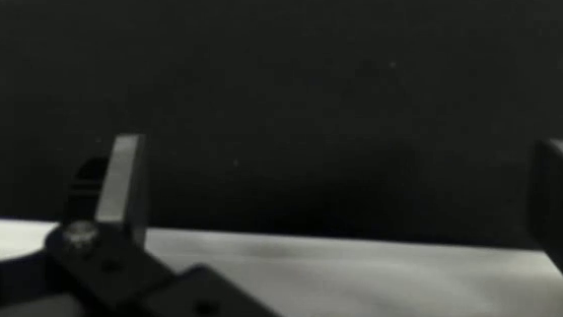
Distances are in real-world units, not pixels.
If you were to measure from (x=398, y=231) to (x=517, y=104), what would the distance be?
47 mm

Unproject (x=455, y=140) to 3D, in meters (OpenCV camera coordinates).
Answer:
(0.046, -0.005, 0.193)

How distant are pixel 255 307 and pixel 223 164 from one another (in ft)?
0.331

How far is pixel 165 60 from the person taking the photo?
178mm

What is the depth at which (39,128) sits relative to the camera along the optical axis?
0.603 ft

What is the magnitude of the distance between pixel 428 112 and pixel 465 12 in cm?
2.8

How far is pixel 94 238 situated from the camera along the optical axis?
4.35 inches

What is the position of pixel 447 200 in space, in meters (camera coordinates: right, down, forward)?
(0.045, 0.011, 0.200)

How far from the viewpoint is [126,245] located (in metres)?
0.110

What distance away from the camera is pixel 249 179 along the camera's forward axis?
0.636 ft

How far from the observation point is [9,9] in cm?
17.0

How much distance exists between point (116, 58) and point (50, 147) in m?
0.032

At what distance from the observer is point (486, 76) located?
186 millimetres

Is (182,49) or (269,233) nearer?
(182,49)

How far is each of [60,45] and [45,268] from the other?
8.1cm

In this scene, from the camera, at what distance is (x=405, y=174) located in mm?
196

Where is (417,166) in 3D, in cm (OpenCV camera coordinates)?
(3.6, 0.2, 19.5)

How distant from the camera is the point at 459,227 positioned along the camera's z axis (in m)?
0.204
